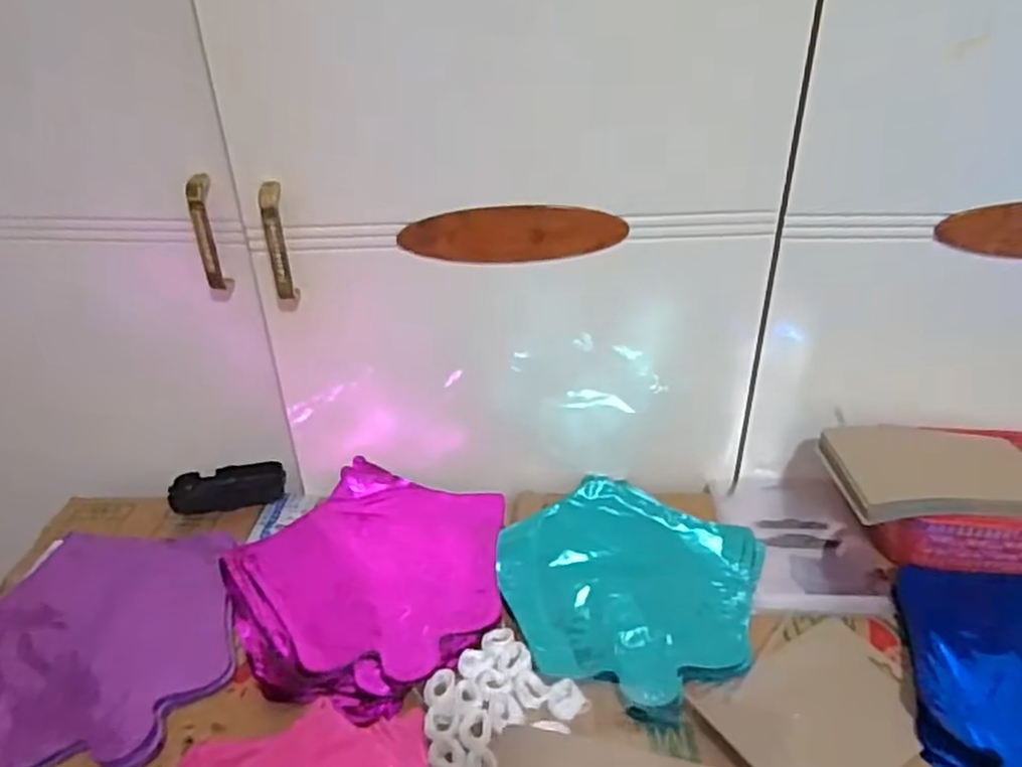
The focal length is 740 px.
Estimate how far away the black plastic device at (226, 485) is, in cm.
76.5
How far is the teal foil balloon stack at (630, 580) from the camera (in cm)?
63.9
